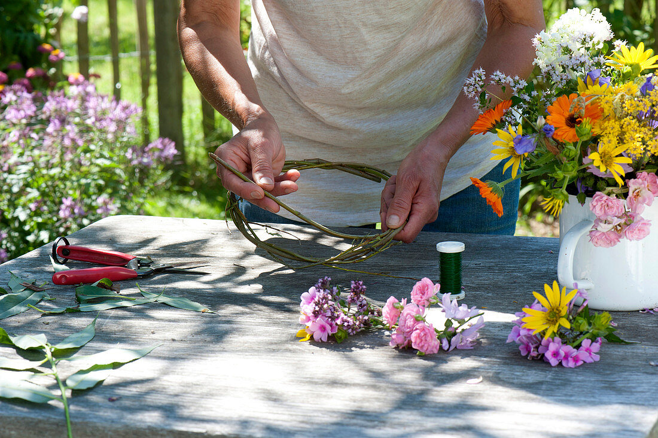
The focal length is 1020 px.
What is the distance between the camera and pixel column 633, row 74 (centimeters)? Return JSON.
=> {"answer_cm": 106.8}
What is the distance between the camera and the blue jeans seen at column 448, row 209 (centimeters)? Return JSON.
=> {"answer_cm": 154.3}
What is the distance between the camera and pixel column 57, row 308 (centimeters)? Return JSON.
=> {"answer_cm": 116.3}
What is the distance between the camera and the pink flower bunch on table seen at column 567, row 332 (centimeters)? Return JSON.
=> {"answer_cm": 104.0}
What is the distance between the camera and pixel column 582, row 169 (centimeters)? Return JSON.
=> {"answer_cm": 107.2}
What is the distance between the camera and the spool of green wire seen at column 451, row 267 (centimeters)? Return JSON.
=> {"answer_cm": 114.8}
